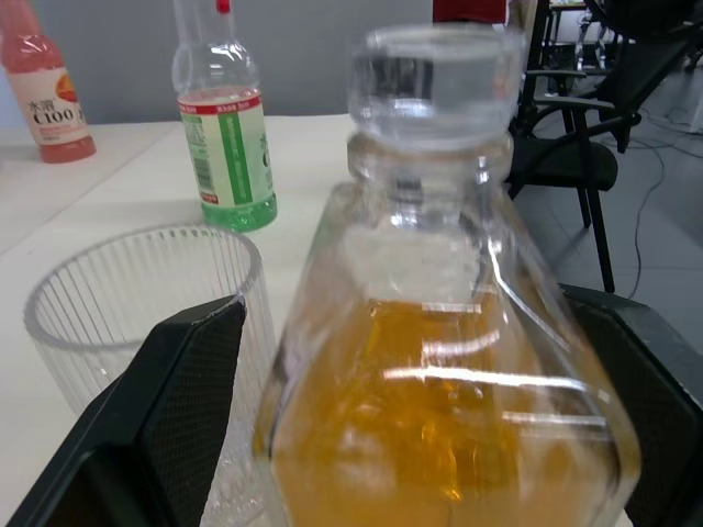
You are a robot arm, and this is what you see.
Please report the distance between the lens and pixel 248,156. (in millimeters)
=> 332
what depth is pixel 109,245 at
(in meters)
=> 0.154
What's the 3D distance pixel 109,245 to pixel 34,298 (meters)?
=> 0.033
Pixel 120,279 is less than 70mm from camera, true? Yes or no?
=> No.
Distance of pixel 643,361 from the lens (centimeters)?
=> 6.5
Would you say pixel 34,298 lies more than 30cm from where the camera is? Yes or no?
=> No.
